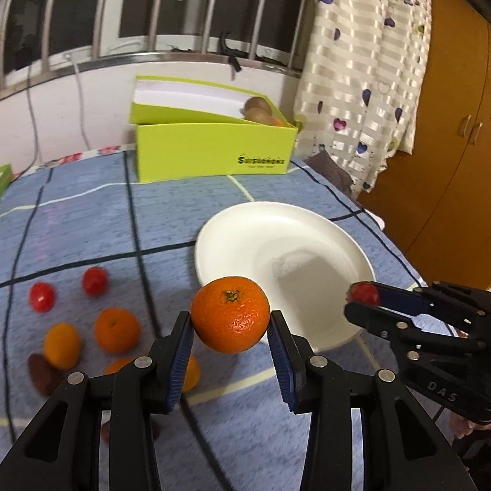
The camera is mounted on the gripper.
- What's the depth of the blue checked bench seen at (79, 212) in this frame? Report lengths in inches. Format: JSON
- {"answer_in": 10.5}
- What's the depth of the orange in this frame? Report lengths in inches. Format: JSON
- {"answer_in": 4.0}
- Tell me how wide the orange is. Report lengths in inches. Format: JSON
- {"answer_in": 1.5}
- What's the as-the-crow-flies distance from the blue checked bench to the orange seen at (230, 314)? Report lengths in inches. Format: JSON
- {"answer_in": 10.9}
